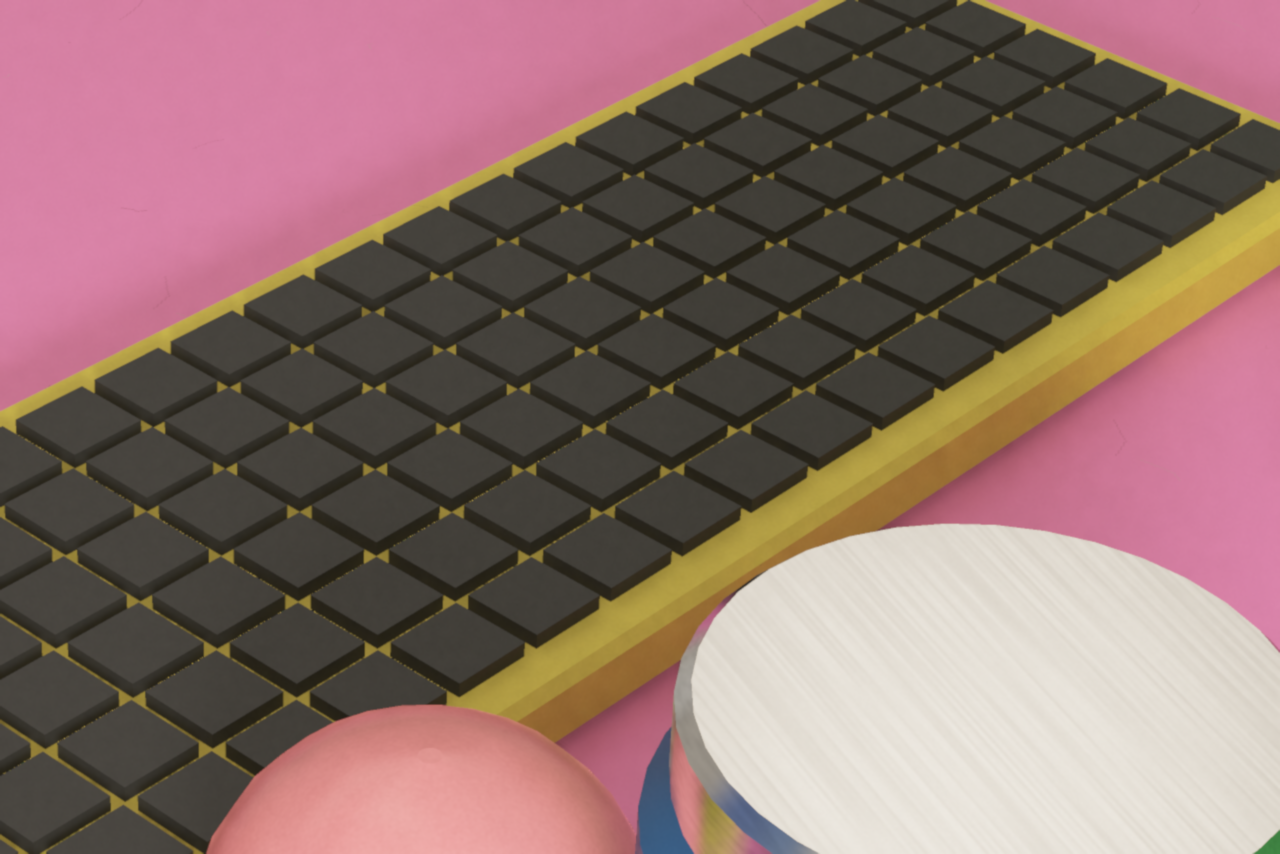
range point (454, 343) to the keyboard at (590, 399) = 3.4 cm
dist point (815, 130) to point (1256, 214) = 9.3 cm
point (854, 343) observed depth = 71.3 cm
